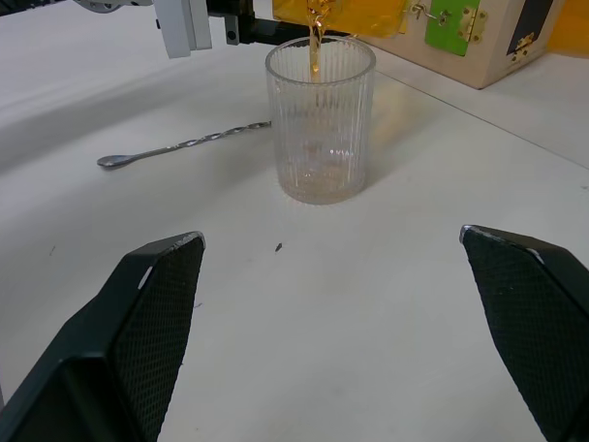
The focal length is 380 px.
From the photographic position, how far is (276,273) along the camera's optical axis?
23.3 centimetres

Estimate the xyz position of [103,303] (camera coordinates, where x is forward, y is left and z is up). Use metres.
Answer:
(0.065, 0.033, -0.014)

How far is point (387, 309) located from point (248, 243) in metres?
0.097

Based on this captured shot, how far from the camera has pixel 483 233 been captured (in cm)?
9.3

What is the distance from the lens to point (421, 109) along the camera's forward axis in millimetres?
353

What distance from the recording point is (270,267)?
0.776 feet

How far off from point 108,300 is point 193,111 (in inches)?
12.96

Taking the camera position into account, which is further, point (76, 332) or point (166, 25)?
point (166, 25)

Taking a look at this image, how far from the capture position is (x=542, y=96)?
35.3 cm

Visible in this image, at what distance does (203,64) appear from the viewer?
1.424ft

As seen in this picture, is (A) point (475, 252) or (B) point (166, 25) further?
(B) point (166, 25)

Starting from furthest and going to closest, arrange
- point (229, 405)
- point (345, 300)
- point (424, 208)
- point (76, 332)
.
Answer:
point (424, 208), point (345, 300), point (229, 405), point (76, 332)

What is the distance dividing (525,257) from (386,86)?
34.5 cm

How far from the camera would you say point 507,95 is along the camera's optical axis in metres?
0.359

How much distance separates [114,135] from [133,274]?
317 millimetres

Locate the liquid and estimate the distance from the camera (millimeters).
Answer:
(316,44), 251 millimeters

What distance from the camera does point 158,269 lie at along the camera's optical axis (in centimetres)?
7.4

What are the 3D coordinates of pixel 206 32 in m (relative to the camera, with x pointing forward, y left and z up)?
(0.228, 0.053, 0.115)
